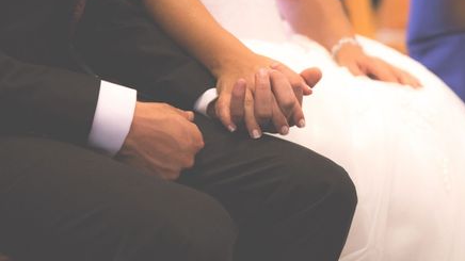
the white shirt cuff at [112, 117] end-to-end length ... 10 centimetres
